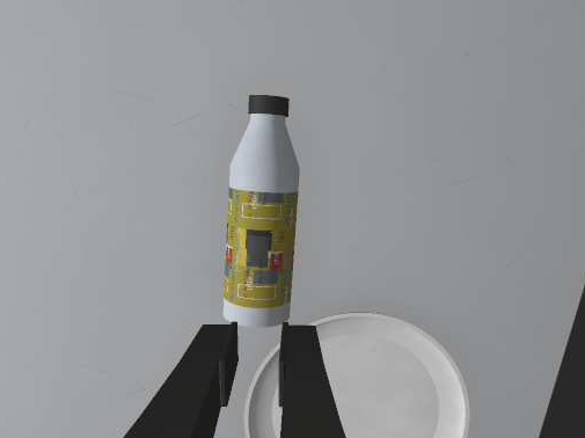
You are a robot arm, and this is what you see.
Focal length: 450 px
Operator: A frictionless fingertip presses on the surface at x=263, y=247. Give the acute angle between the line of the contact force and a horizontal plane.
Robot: About 82°
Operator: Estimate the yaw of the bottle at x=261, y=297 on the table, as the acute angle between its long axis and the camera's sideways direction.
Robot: About 86°
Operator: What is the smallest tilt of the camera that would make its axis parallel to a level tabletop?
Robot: About 81°
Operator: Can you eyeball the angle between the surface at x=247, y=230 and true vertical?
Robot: About 70°
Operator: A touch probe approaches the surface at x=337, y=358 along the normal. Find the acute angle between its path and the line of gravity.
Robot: About 0°
